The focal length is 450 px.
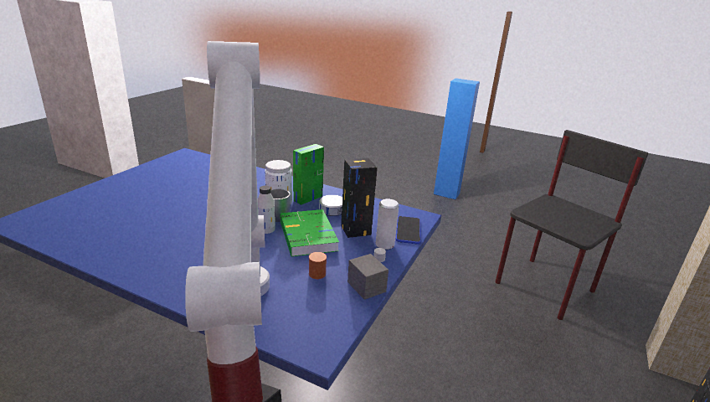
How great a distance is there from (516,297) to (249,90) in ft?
7.240

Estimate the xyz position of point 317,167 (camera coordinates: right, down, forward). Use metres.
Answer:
(-0.119, -0.109, 1.444)

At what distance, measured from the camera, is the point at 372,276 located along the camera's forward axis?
1022 mm

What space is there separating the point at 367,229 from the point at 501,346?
4.086 ft

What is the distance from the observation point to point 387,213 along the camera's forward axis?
46.62 inches

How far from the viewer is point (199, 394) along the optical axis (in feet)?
5.932

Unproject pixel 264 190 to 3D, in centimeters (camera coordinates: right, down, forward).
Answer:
(-24.7, -2.9, 122.8)

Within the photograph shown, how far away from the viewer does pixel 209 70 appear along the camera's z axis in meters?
0.692

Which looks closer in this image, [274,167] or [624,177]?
[274,167]

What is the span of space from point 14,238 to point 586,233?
7.568 ft

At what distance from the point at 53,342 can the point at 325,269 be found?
1.630 m

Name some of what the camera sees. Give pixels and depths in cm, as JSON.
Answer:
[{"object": "cylinder", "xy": [317, 265], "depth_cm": 108.3}, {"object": "can", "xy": [387, 224], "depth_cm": 119.7}, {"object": "box", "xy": [358, 197], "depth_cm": 123.3}, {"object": "book", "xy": [308, 233], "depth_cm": 123.5}]

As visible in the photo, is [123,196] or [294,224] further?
[123,196]

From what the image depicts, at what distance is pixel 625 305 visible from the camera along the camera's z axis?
2.490 metres

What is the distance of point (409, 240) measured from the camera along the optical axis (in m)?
1.273

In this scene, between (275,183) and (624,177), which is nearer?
(275,183)

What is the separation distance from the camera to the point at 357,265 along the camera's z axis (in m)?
1.051

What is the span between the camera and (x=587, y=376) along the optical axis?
2.014 m
